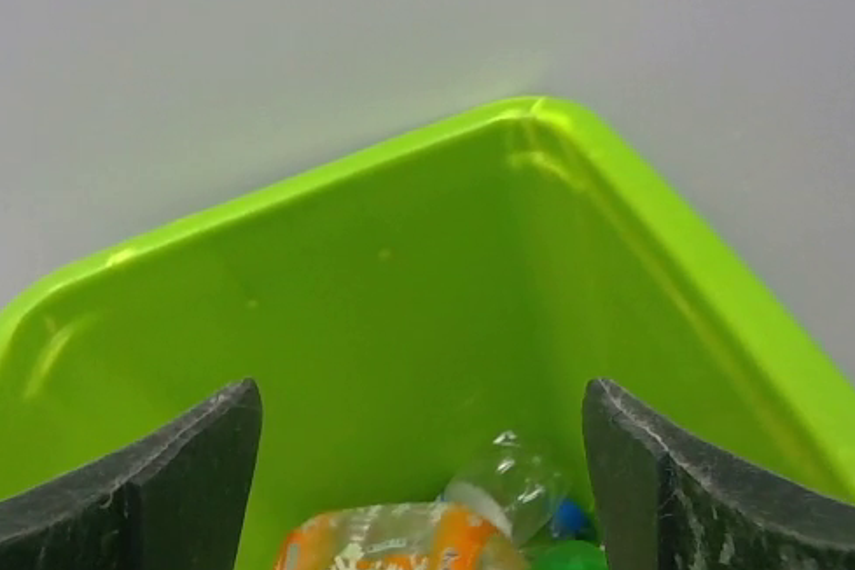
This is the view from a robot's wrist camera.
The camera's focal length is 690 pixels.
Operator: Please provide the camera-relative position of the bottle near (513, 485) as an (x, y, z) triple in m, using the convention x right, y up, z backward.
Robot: (0.043, -0.113, -0.438)
